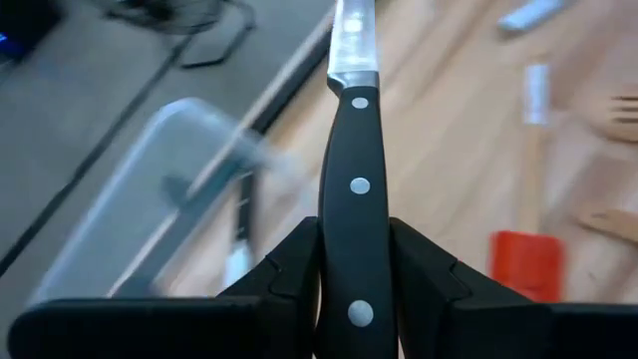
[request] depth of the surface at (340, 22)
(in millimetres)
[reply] 150 millimetres
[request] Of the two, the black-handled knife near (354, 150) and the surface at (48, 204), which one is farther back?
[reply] The surface at (48, 204)
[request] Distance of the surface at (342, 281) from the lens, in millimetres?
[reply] 83 millimetres
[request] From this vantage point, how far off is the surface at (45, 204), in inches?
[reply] 67.3 inches
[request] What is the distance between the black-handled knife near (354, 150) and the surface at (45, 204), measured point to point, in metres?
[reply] 2.190 metres
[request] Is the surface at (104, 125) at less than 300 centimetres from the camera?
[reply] Yep
